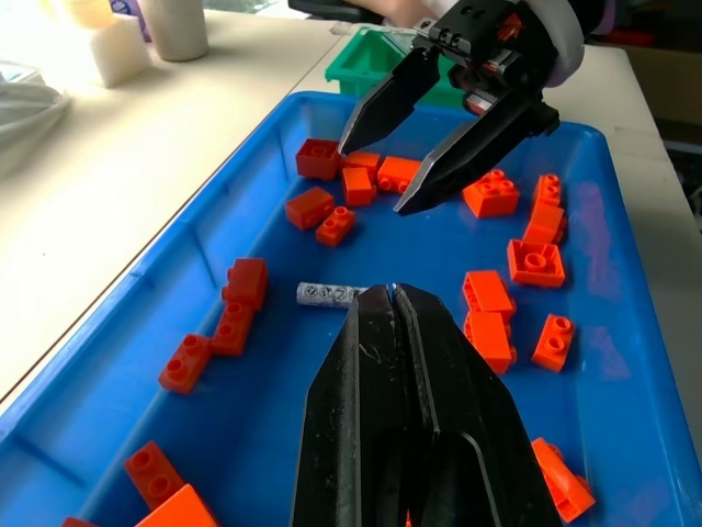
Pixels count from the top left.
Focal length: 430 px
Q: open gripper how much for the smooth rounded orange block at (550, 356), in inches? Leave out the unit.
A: 0.5
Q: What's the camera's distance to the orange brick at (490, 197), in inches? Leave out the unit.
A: 11.6
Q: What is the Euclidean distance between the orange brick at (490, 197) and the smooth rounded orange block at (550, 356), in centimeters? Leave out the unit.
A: 12.4
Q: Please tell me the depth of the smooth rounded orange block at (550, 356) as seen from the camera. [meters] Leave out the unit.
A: 0.211
